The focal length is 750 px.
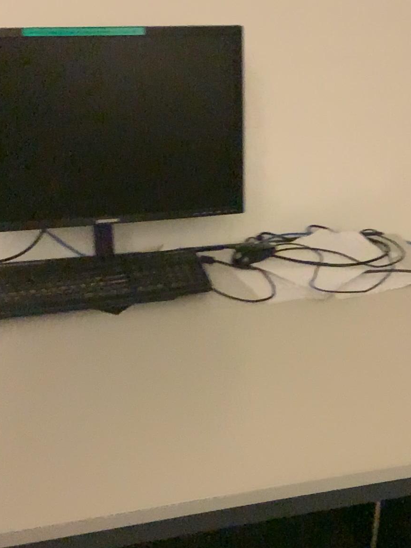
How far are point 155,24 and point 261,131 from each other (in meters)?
0.35

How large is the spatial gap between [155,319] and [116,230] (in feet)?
1.32

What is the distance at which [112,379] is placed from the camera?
1.25 meters

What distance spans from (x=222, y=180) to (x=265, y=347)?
0.36m

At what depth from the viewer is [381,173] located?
1879 millimetres

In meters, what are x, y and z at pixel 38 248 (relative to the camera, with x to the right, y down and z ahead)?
(-0.39, -0.06, 1.78)

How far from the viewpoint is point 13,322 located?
4.68 feet

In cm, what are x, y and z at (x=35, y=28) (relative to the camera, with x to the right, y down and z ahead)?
(-32, -46, 144)

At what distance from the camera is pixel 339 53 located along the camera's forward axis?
5.64 feet

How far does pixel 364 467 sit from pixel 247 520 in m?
0.18

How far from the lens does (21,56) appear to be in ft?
4.37

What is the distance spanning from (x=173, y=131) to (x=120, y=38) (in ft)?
0.63

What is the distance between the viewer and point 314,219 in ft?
6.19

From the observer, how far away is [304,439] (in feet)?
3.64

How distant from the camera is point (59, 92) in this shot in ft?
4.51

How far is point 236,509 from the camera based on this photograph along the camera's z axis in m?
1.02

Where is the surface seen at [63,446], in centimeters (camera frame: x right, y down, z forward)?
(-20, 25, 110)
